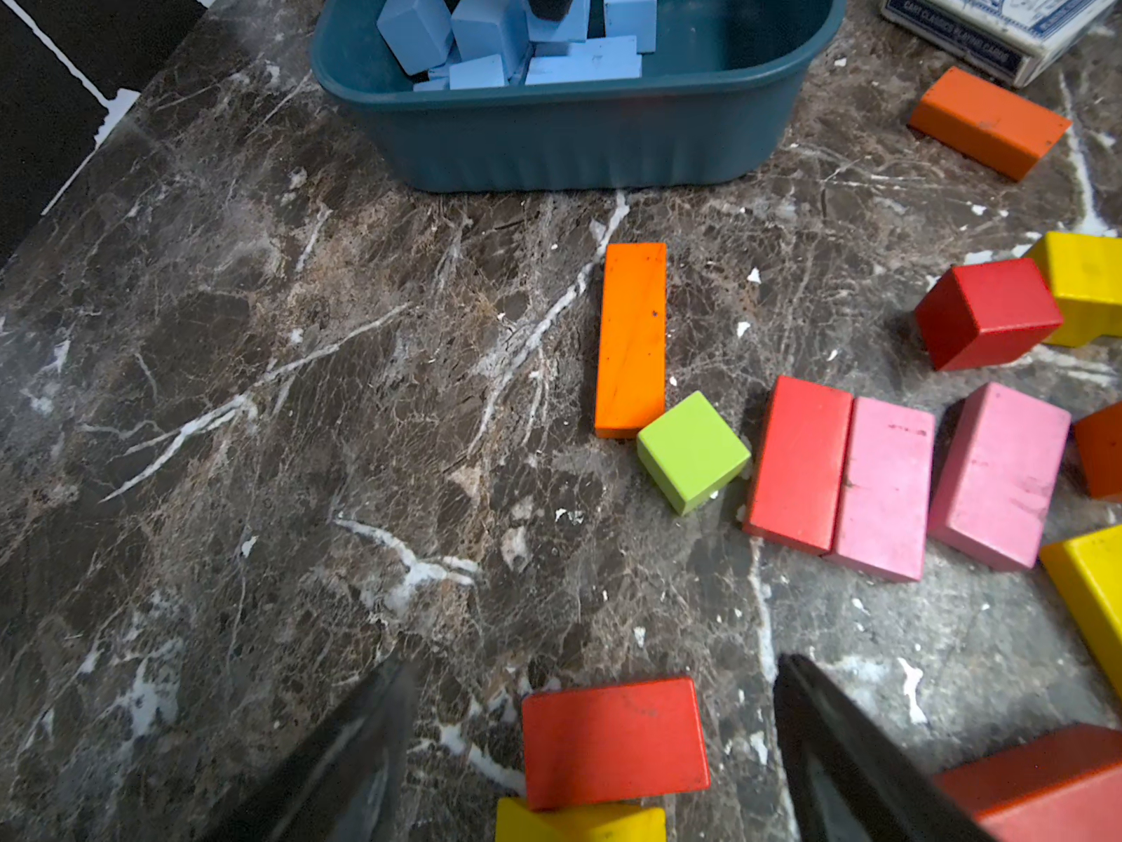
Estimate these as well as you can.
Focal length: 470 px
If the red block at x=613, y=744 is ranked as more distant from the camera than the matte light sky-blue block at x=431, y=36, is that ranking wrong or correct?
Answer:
wrong
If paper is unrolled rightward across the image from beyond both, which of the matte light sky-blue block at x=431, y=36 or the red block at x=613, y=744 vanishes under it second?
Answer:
the red block
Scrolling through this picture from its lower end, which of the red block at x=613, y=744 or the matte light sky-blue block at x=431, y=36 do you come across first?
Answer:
the red block
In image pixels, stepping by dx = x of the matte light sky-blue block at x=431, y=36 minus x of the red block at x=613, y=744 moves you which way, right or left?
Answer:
left
